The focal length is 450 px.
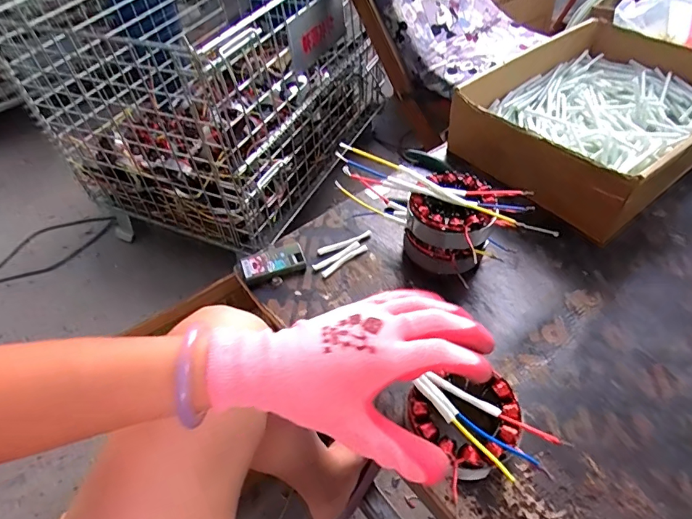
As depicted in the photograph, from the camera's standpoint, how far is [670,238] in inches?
19.72

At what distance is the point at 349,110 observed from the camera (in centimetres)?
133.7

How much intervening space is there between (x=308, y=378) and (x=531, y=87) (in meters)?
0.56

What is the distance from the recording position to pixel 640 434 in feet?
1.19

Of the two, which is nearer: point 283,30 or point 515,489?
point 515,489

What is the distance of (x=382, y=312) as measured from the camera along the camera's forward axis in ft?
0.99

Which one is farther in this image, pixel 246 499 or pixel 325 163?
pixel 325 163

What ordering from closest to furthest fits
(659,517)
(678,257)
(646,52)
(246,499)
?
(659,517)
(678,257)
(646,52)
(246,499)

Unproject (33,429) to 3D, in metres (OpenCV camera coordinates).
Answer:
(-0.197, 0.108, 0.283)

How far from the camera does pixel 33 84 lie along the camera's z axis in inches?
44.46

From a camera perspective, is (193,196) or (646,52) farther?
(193,196)

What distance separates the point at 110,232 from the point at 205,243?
38.1 centimetres

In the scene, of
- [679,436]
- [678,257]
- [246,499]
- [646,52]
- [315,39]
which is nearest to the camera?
[679,436]

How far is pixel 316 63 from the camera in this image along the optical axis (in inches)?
42.87

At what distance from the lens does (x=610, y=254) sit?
0.49m

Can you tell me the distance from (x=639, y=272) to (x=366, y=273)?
0.29 m

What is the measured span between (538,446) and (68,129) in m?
1.29

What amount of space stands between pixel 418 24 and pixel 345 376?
104.3 centimetres

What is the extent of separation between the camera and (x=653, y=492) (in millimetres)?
336

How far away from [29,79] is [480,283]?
1.21 m

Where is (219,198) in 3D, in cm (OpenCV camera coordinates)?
(-29.8, -14.4, 106.0)

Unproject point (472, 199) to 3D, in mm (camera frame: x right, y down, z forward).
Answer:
(125, -59, 442)

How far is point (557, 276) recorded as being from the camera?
0.47 meters
